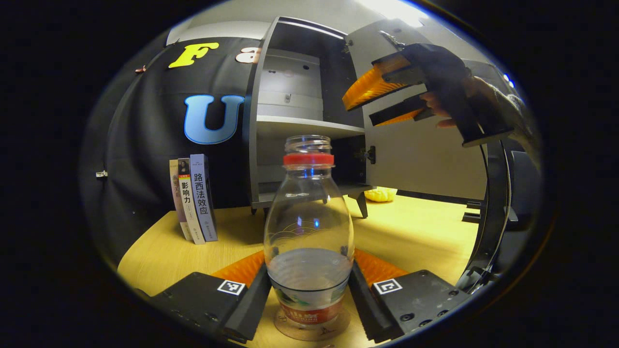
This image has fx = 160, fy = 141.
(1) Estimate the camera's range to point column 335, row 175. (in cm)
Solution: Around 63.8 cm.
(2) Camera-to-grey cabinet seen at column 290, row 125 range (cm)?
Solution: It's 36.2 cm away.
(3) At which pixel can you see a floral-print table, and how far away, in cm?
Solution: This image doesn't seem to have a floral-print table in it.
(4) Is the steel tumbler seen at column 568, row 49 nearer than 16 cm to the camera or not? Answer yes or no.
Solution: No steel tumbler in view, so I can't say.
